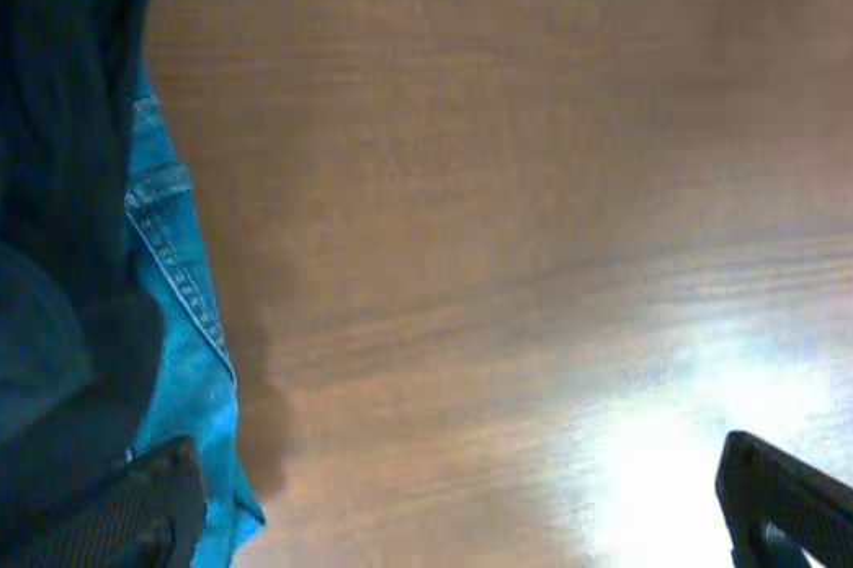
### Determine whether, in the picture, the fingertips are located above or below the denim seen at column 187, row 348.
below

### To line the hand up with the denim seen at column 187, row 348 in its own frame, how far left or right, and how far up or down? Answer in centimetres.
left by 15.2; down by 9.1

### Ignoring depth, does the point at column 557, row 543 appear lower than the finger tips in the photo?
yes

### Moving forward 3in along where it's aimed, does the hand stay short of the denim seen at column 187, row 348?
yes

